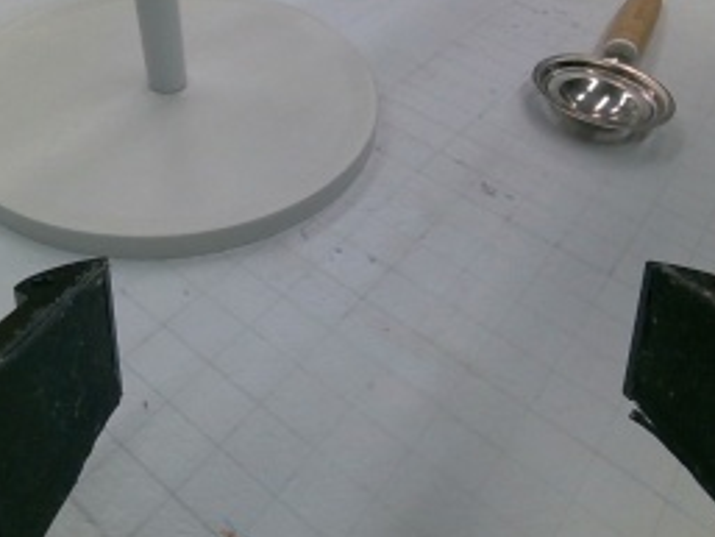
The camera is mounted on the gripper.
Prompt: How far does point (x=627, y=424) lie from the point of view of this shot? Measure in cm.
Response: Roughly 21.2 cm.

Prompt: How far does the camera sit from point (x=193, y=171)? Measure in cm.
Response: Roughly 25.4 cm.

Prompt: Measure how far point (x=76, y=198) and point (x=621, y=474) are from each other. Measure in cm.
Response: Roughly 22.2 cm.

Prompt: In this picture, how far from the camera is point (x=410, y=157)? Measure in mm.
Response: Roughly 293 mm.

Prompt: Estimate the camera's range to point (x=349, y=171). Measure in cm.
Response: Roughly 26.8 cm.

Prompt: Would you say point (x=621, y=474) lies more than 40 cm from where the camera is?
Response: Nope.

